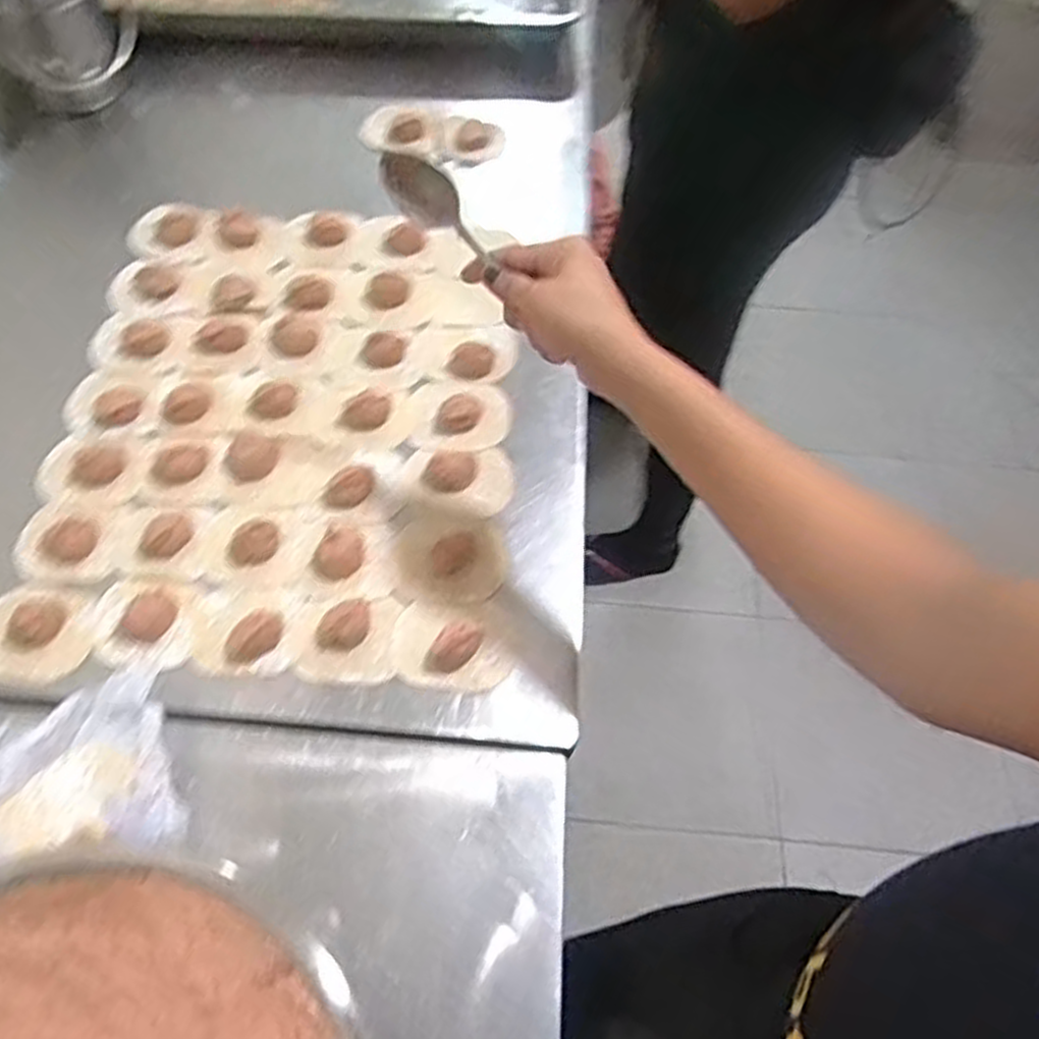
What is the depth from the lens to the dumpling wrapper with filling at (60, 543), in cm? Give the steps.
Edge pixels: (15, 543), (116, 543)
Actual span across the view ≈ 7.8 cm
Span in the image = 116 - 15 = 101 px
Focal length ≈ 810 px
Distance = focal length × actual span / span in the image = 810 × 7.8 / 101 = 62.6 cm
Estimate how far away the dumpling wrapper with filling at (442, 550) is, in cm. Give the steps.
Edge pixels: (390, 557), (506, 557)
Actual span across the view ≈ 9.0 cm
Span in the image = 506 - 390 = 116 px
Distance = focal length × actual span / span in the image = 810 × 9.0 / 116 = 62.8 cm
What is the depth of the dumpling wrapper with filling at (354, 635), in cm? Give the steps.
Edge pixels: (294, 662), (392, 662)
Actual span across the view ≈ 7.2 cm
Span in the image = 392 - 294 = 98 px
Distance = focal length × actual span / span in the image = 810 × 7.2 / 98 = 59.5 cm
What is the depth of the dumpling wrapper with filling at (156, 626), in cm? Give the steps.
Edge pixels: (95, 622), (202, 622)
Actual span across the view ≈ 8.0 cm
Span in the image = 202 - 95 = 107 px
Distance = focal length × actual span / span in the image = 810 × 8.0 / 107 = 60.6 cm
